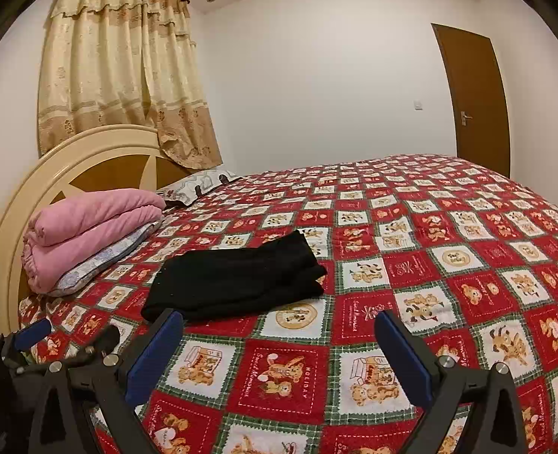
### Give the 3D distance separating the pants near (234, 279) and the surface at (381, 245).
I get 0.275 metres.

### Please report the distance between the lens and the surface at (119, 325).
Roughly 0.302 metres from the viewpoint.

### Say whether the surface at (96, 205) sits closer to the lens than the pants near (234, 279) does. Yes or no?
No

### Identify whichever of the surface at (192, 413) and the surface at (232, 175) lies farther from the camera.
The surface at (232, 175).

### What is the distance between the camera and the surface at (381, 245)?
About 0.410 metres from the camera.

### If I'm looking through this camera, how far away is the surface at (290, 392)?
It's about 0.180 metres away.

